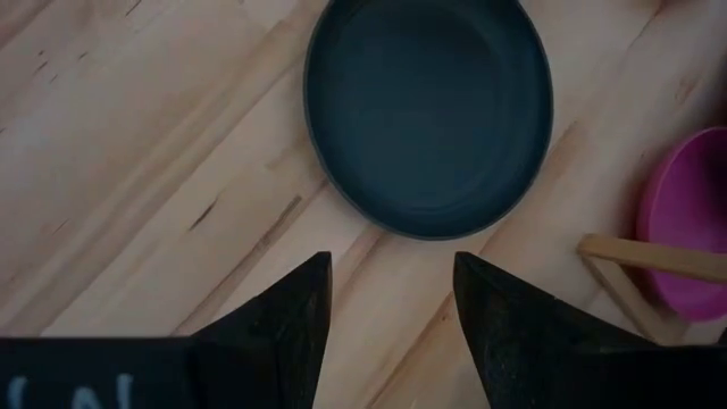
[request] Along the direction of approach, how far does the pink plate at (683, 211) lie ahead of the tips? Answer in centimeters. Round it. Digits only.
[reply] 26
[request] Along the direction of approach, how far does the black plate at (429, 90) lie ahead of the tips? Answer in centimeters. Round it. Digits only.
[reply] 19
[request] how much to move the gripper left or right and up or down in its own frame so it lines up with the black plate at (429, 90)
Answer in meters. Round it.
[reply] 0.04 to the right, then 0.04 up
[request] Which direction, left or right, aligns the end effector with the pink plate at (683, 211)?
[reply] right
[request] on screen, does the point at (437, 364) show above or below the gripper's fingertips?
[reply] below
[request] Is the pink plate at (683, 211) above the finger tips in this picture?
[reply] yes
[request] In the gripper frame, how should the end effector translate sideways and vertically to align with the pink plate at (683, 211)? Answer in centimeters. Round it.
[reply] 32 to the right, then 8 down
